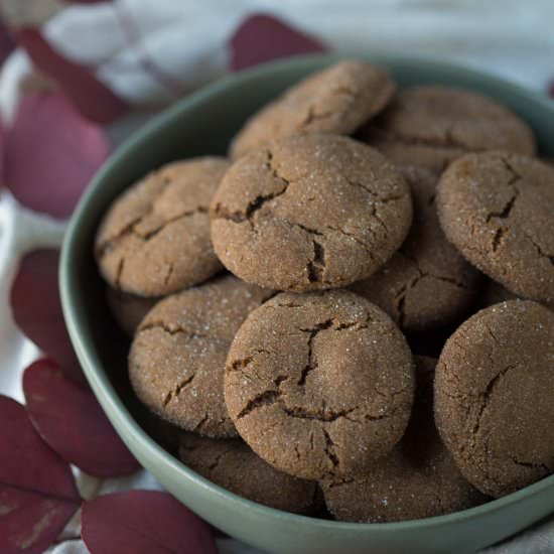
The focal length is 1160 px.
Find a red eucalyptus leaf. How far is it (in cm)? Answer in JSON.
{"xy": [43, 308], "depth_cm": 42.1}
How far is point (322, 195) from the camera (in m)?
0.363
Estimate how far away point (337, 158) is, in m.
0.372
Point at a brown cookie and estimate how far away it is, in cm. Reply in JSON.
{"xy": [309, 214], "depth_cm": 36.1}
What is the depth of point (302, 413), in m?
0.338
